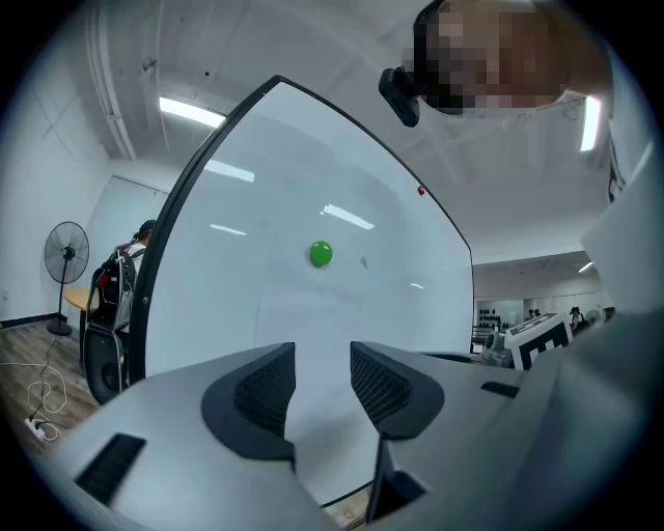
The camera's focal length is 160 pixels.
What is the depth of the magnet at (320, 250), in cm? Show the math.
True size: about 3.8 cm
Opposite edges: (320, 241), (320, 268)
Size in pixels = 268 - 241 = 27 px
Distance = focal length * true size / size in pixels = 160 * 3.8 / 27 = 22.5 cm
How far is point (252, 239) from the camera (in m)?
0.167
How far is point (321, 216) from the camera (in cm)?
22.2
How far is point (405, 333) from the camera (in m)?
0.298
